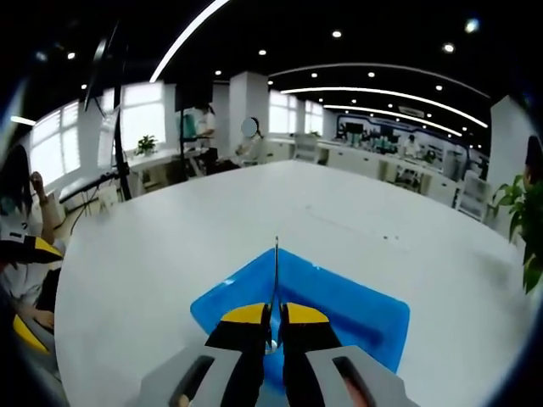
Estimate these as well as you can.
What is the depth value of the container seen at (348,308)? roughly 6.4 in
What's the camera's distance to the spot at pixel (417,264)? roughly 9.4 in
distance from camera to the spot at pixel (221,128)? roughly 158.2 in
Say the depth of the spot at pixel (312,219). roughly 15.2 in
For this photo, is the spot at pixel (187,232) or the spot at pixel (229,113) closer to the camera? the spot at pixel (187,232)
